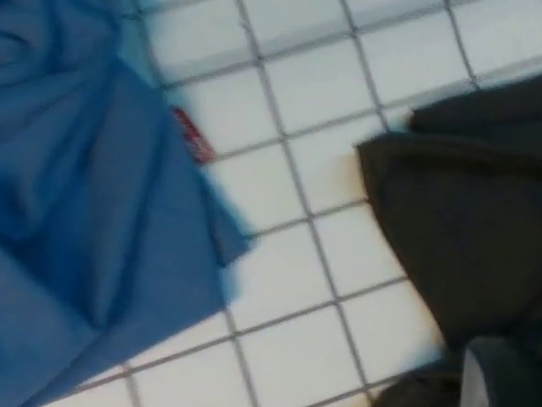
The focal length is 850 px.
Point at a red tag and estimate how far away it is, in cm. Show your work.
Position in the image: (198, 145)
Edges: (175, 107), (208, 162)
Apparent span = √((208 − 175)² + (162 − 107)²) = 64 px
Physical span ≈ 3.0 cm
Depth = focal length × physical span ÷ apparent span = 850 × 3.0 ÷ 64 = 39.8 cm
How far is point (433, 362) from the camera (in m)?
0.368
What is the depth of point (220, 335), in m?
0.367
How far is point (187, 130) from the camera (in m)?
0.386
